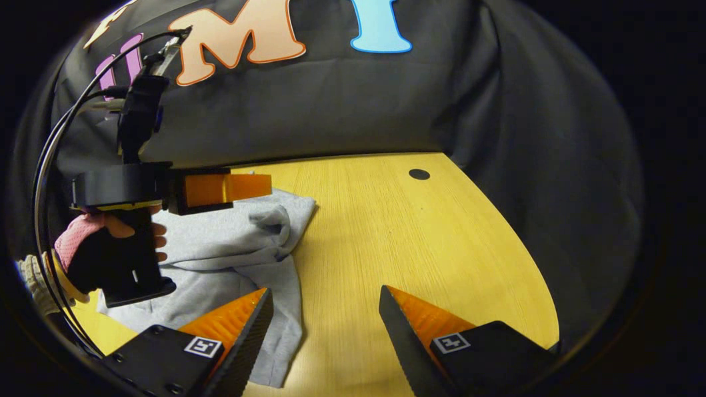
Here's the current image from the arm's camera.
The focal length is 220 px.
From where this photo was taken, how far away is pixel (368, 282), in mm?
274
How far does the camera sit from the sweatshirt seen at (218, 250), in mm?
266
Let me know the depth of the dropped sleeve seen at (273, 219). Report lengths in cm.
31.8
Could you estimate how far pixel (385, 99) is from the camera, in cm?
51.5
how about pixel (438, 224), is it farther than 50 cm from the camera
Nope.
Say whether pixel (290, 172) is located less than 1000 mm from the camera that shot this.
Yep.
